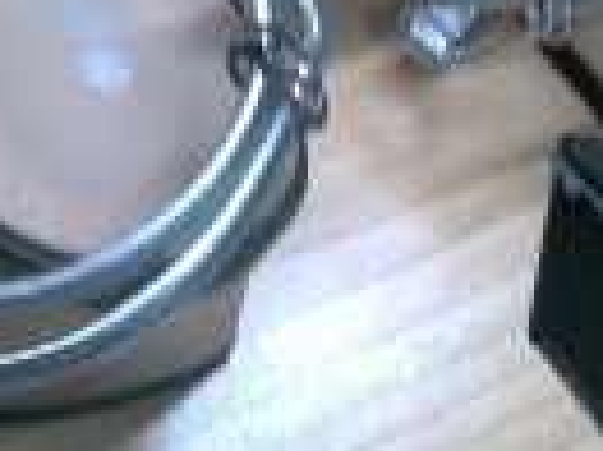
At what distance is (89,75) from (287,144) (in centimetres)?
2.8

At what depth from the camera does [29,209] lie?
11.5cm

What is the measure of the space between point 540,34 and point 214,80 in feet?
0.296

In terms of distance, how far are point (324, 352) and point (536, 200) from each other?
6.5 cm

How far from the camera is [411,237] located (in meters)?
0.201

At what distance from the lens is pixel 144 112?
128 millimetres

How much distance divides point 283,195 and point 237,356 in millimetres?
51

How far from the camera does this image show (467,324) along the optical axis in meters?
0.194

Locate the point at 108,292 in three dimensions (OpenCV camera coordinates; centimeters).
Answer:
(-2.3, 0.8, 11.5)

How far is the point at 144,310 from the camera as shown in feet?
0.380

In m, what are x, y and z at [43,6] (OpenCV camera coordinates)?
(-0.036, -0.030, 0.134)

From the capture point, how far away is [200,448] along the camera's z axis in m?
0.161

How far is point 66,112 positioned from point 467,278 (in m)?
0.100

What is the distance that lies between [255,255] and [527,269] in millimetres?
91

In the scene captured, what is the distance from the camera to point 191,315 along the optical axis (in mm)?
149

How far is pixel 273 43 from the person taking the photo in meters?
0.128

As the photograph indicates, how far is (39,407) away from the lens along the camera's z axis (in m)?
0.155

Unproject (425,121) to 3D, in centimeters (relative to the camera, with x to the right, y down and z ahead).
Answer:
(2.6, -2.2, 22.0)
